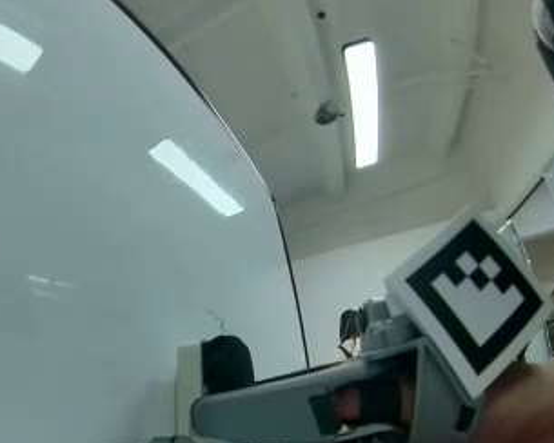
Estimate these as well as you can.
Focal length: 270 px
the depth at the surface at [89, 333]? Maybe 10.8 centimetres.
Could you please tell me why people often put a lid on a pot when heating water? A lid keeps the heat in, so the water boils sooner.
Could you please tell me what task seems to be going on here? Probably wiping a whiteboard
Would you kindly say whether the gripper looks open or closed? It's hard to tell for certain, because the gripper's jaws aren't clearly visible in this view.
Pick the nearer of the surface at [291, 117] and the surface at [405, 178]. The surface at [291, 117] is nearer the lens.
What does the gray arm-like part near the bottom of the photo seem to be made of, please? It seems to be made of plastic.
